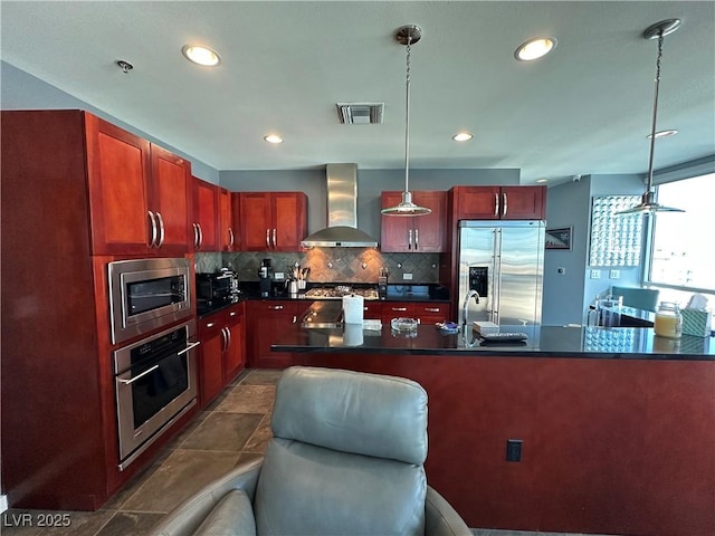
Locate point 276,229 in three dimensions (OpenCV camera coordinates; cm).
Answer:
(-109, -52, 416)

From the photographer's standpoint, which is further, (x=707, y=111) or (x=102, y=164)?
(x=707, y=111)

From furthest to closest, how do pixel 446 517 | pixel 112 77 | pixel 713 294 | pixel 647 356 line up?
pixel 713 294 > pixel 112 77 > pixel 647 356 > pixel 446 517

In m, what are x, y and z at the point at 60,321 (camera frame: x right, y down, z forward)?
(-1.67, 0.30, 1.73)

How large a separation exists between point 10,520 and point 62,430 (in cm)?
56

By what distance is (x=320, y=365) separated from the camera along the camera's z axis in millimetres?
1847

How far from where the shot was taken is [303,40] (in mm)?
1653

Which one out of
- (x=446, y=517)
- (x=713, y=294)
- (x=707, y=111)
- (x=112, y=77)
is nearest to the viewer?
(x=446, y=517)

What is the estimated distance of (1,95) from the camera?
6.02ft

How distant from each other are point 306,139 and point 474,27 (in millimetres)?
1930

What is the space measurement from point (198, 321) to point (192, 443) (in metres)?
1.00

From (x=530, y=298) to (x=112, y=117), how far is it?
456 centimetres

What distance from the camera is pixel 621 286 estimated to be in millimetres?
4664

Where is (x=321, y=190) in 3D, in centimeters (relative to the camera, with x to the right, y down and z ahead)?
(-52, -111, 441)

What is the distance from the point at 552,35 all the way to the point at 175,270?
2.81 m

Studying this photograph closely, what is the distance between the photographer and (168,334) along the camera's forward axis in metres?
2.31

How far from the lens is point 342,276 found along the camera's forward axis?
4.47 meters

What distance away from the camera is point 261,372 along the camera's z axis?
12.8 ft

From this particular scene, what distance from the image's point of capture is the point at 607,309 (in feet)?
9.30

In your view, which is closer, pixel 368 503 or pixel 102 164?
pixel 368 503

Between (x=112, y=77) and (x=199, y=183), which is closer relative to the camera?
(x=112, y=77)

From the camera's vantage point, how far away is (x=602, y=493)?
165cm

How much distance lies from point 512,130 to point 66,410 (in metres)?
3.94
